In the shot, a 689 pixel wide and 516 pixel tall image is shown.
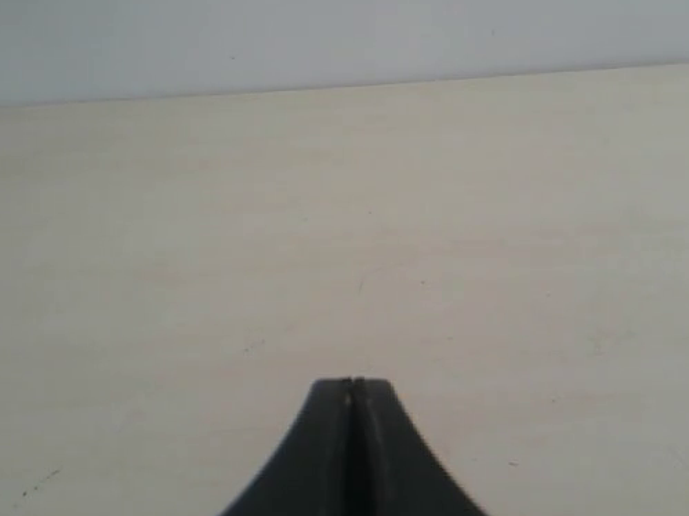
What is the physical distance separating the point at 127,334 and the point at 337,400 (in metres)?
0.32

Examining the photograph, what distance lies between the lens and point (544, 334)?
1.280 feet

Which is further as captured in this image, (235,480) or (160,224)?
(160,224)

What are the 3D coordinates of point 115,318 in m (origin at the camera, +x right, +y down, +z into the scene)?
(-0.138, 0.036, 0.414)

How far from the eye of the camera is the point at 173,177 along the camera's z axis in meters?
0.55

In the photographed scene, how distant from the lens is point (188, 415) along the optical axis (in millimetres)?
352

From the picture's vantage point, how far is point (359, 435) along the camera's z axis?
3.76 inches

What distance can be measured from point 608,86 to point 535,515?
49.4 centimetres

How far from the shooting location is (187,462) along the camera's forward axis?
0.33 m

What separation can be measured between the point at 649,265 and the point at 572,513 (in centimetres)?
19.9

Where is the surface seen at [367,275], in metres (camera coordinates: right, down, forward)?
(0.015, 0.011, 0.439)

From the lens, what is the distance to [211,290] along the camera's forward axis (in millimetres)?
432

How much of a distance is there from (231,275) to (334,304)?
0.247 feet

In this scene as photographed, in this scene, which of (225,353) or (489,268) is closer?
(225,353)

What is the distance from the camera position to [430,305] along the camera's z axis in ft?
1.36

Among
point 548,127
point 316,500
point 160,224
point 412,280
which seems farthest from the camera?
point 548,127

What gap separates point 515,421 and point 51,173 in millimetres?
420

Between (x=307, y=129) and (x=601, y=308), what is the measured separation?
0.32 metres

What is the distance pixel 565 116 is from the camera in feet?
2.02

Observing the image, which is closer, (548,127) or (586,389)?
(586,389)

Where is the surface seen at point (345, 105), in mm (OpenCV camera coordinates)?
(1, -147, 651)

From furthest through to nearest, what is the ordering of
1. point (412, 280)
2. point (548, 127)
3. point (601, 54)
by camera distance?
point (601, 54) > point (548, 127) > point (412, 280)

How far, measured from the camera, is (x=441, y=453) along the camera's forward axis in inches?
12.90
